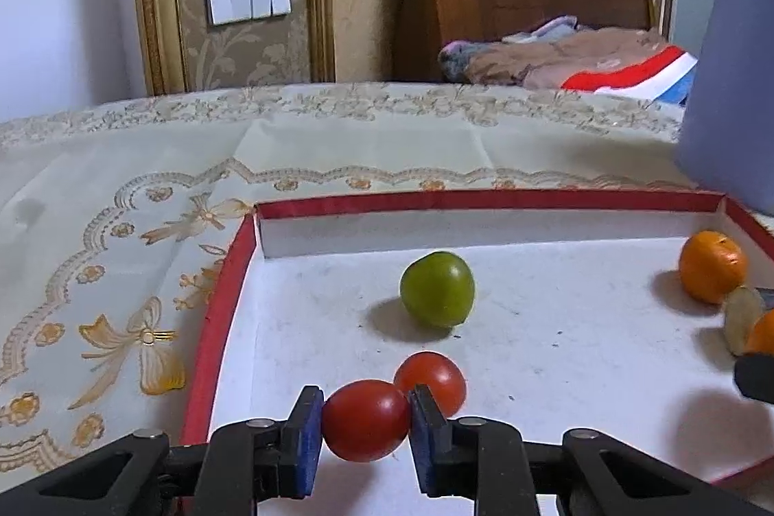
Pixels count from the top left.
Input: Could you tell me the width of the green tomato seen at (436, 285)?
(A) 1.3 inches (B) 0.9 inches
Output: (A)
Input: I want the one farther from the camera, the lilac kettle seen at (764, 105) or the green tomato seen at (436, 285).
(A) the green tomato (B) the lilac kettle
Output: (B)
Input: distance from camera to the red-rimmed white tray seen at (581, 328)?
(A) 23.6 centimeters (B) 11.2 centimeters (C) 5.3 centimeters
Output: (A)
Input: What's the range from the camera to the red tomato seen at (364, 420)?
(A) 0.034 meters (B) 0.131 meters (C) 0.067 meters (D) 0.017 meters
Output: (B)
